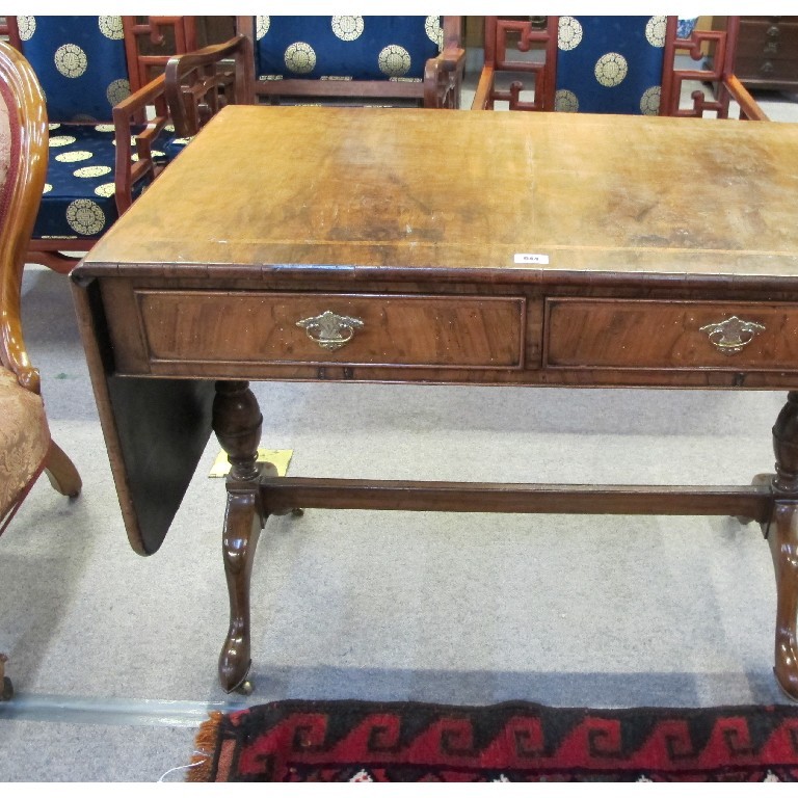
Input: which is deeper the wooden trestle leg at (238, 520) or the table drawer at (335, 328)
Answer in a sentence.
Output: In terms of distance to the camera, between the wooden trestle leg at (238, 520) and the table drawer at (335, 328) the larger belongs to the wooden trestle leg.
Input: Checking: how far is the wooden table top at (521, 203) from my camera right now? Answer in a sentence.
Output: The camera sees the wooden table top at (521, 203) at a depth of 6 ft.
